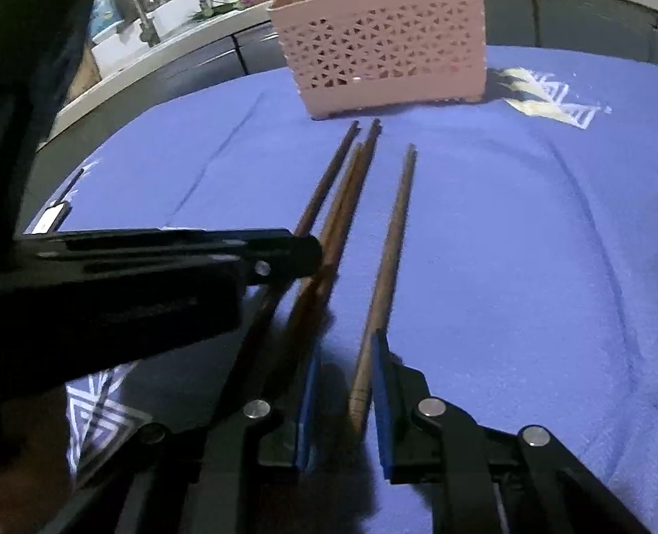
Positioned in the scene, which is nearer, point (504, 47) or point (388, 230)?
point (388, 230)

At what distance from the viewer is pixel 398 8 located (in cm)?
18.7

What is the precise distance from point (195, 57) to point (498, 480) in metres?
0.814

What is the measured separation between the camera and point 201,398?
143 millimetres

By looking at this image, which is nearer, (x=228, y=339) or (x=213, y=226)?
(x=228, y=339)

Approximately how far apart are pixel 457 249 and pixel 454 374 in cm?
6.0

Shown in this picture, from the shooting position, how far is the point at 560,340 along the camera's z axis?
0.360 ft

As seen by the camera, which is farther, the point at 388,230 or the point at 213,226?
the point at 213,226

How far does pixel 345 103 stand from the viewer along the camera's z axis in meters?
0.258

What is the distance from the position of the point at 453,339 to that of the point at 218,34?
2.437 feet

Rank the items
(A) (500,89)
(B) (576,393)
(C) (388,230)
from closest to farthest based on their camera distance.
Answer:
(B) (576,393)
(C) (388,230)
(A) (500,89)

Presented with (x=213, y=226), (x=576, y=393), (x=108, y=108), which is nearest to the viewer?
(x=576, y=393)

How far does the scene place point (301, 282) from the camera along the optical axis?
165mm

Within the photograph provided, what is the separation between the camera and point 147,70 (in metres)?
0.596

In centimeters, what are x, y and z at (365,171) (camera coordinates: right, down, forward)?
(2.2, -5.9, 20.5)

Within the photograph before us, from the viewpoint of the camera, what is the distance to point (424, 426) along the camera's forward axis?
7.4cm

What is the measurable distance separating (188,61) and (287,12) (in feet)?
1.843

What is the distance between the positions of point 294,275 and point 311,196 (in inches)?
3.25

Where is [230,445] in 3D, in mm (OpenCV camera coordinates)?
(-21, 37, 62)

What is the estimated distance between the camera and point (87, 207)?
0.324 m

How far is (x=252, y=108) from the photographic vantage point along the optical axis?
341 mm

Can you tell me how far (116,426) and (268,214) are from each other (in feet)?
0.504

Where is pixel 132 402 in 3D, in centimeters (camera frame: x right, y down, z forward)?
(-10.6, 7.2, 15.1)
